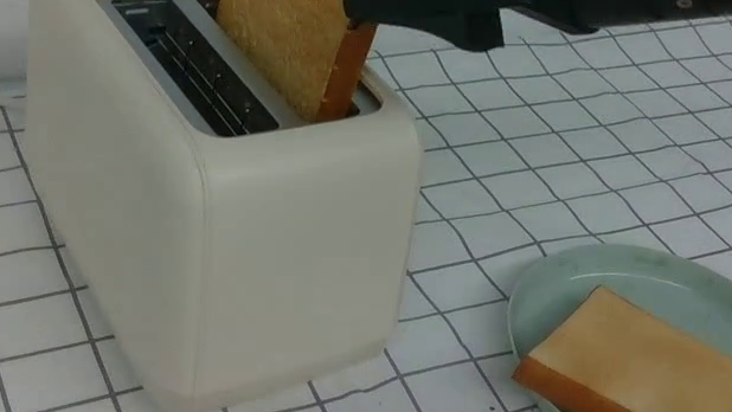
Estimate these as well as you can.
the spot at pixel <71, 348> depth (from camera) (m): 0.58
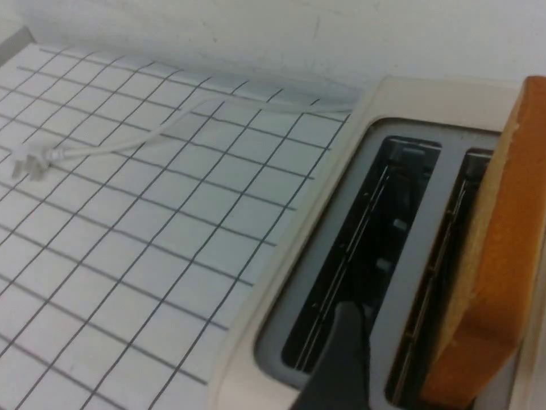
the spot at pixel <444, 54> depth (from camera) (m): 0.45
